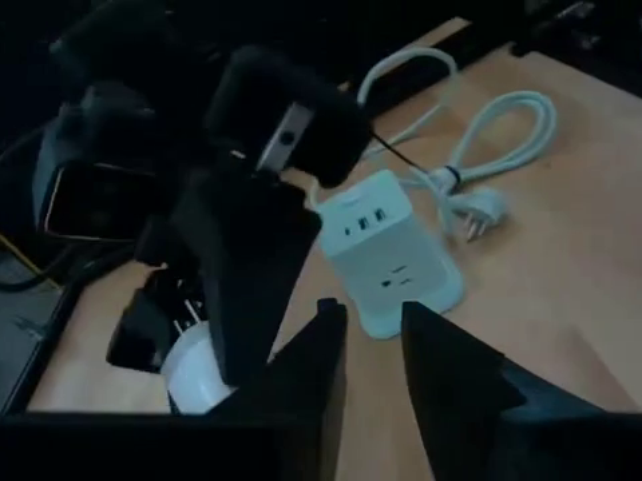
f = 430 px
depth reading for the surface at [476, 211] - 336 millimetres
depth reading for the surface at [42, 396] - 523 millimetres
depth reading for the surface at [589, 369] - 237 millimetres
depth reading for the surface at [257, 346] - 153 millimetres
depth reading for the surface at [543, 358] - 254 millimetres
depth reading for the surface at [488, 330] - 285 millimetres
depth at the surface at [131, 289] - 604 millimetres
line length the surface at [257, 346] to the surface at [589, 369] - 195 millimetres
